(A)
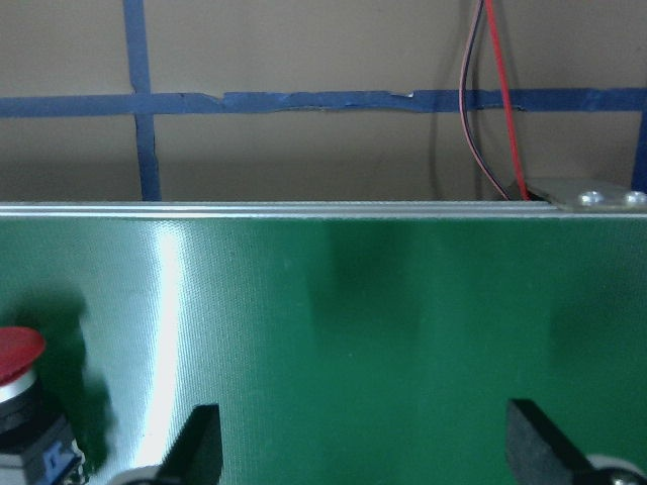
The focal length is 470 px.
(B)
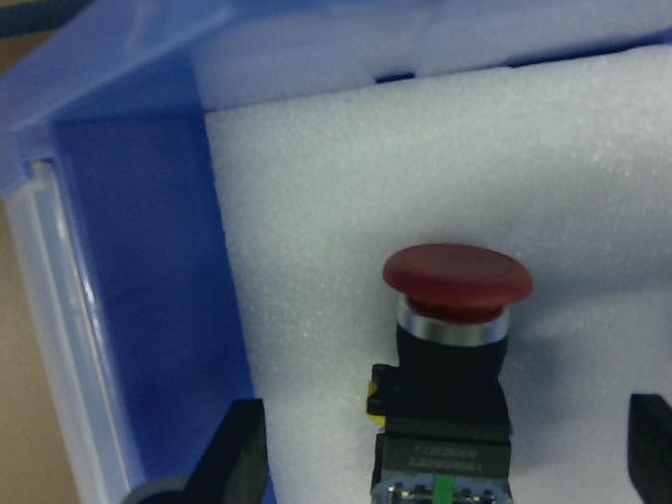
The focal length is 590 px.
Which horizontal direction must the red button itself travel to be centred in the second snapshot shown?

left

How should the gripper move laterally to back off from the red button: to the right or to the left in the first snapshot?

right

